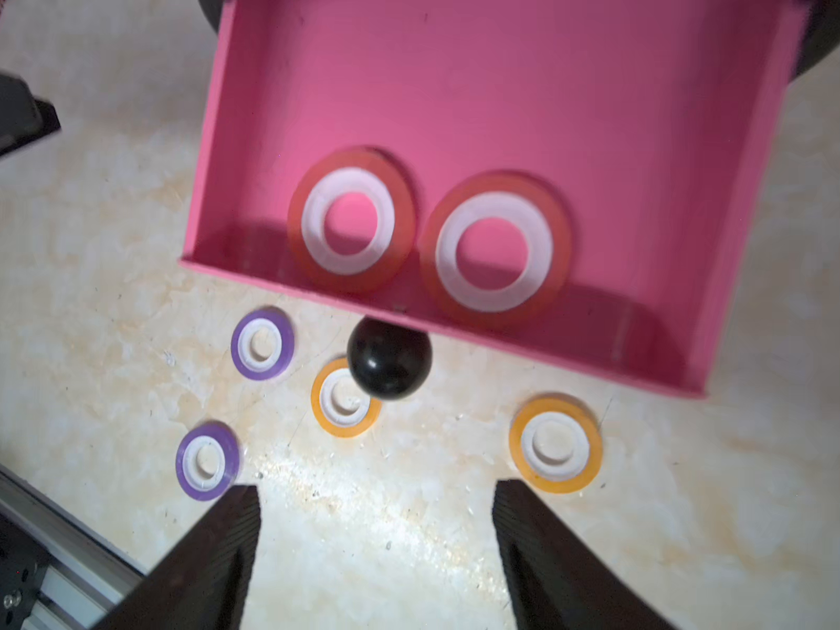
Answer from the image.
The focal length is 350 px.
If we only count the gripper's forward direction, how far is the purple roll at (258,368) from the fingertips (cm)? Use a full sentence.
The gripper's remaining advance to be level with the purple roll at (258,368) is 17.9 centimeters.

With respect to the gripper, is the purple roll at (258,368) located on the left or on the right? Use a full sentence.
From the hand's current position, the purple roll at (258,368) is to the left.

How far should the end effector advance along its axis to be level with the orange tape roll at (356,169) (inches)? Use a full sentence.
Along where the gripper points, the separation between its tips and the orange tape roll at (356,169) is 3.7 inches.

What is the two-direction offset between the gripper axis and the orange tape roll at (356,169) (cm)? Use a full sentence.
The in-plane displacement from the gripper axis to the orange tape roll at (356,169) amounts to 0.8 centimeters left and 7.1 centimeters up.

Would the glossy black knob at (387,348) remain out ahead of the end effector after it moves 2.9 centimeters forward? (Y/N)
Y

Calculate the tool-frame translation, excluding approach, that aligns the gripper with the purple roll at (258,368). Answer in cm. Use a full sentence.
To line the gripper up with the purple roll at (258,368) in its own frame, it should move 9.6 centimeters left and 8.4 centimeters down.

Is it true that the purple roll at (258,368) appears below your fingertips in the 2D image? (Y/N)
N.

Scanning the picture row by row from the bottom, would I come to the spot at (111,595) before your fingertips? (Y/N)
Y.

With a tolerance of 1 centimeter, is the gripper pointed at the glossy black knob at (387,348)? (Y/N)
N

